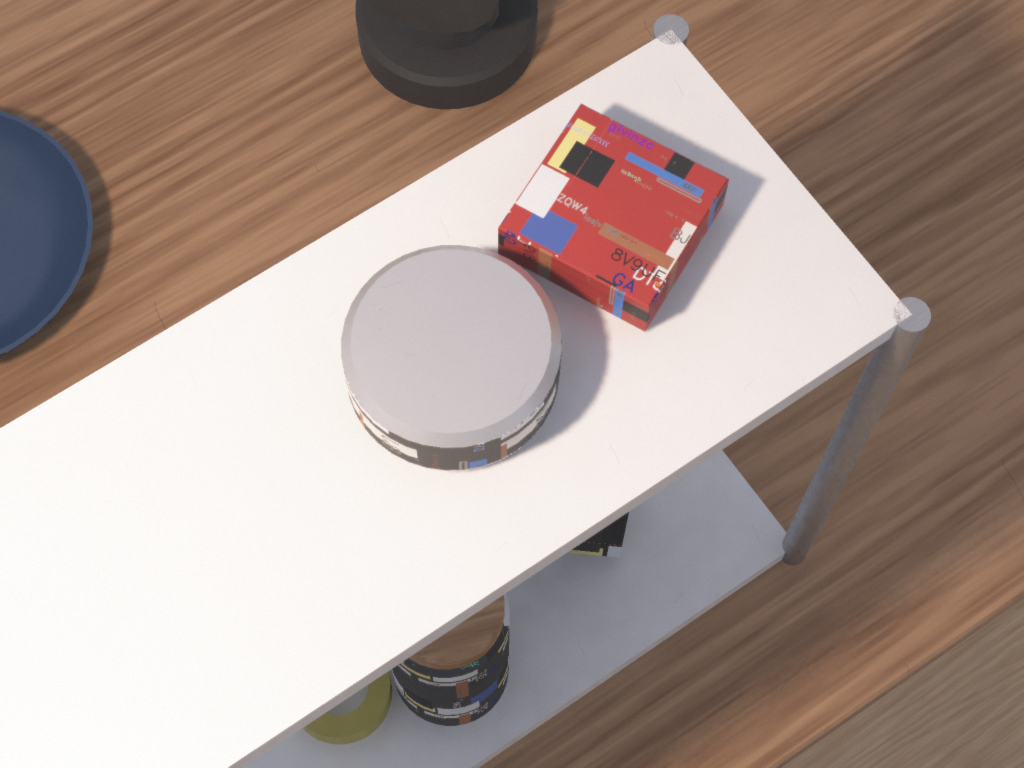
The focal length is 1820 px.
Could you check which is nearer to the camera, point column 617, row 527 or the box at pixel column 612, row 216?
The box at pixel column 612, row 216 is nearer the lens.
Has point column 236, row 645 got more than 100 cm of space between it and the camera? Write 1 for yes and 0 for no.
0
I want the depth gap: how far behind point column 276, row 717 is point column 789, row 527?
Point column 789, row 527 is farther by 33.0 cm.
distance camera the can at pixel column 451, row 357
I'd say 69.4 cm.
Which is closer: point column 628, row 645, point column 977, row 34?
Point column 628, row 645 is nearer the lens.
If I'm looking through this camera, how far away is point column 718, row 527?
The camera is 103.4 cm from point column 718, row 527.
What's the as-the-crow-flies distance from point column 276, row 717 to the box at pixel column 612, row 216?
About 23.6 cm.
